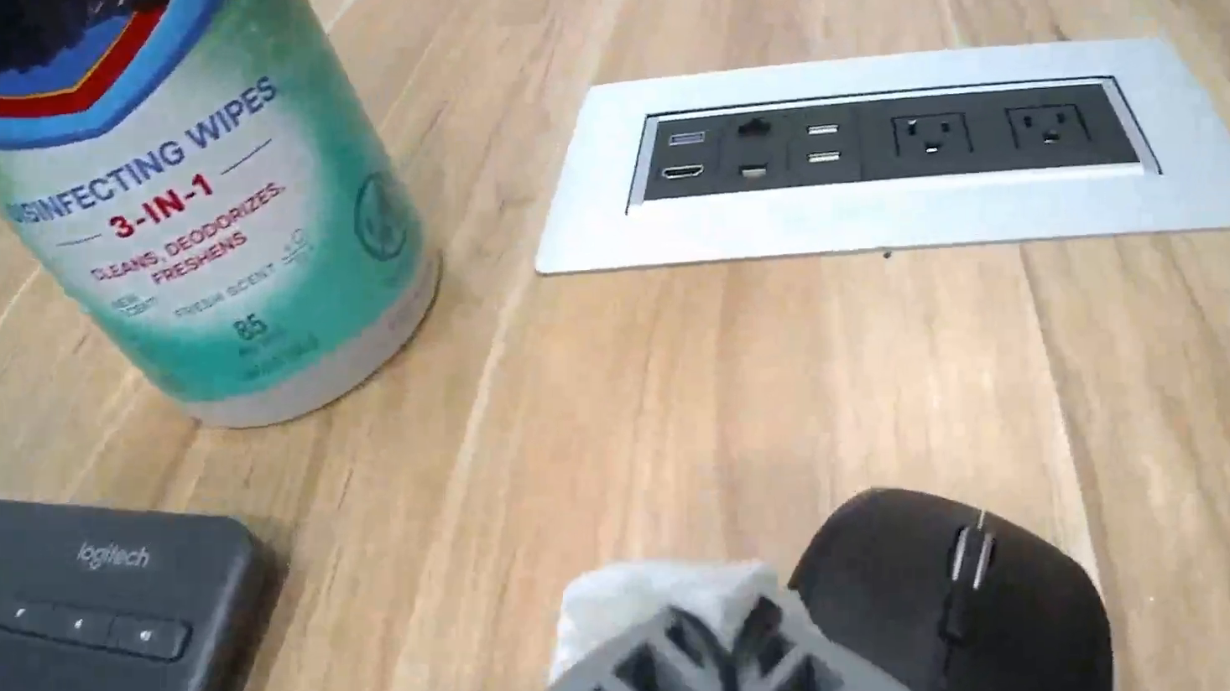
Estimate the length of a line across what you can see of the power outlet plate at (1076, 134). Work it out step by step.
True size: about 24.9 cm
Edges: (561, 174), (1227, 130)
Apparent size = sqrt((1227 - 561)^2 + (174 - 130)^2) = 667 px
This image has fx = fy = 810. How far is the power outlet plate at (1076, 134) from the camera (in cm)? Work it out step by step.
Depth = focal length * true size / apparent size = 810 * 24.9 / 667 = 30.2 cm
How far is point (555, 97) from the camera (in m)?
0.358
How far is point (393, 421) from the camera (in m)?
0.249
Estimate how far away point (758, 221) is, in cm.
28.1
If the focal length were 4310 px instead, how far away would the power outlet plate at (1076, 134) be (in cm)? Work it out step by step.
Depth = focal length * true size / apparent size = 4310 * 24.9 / 667 = 160.9 cm
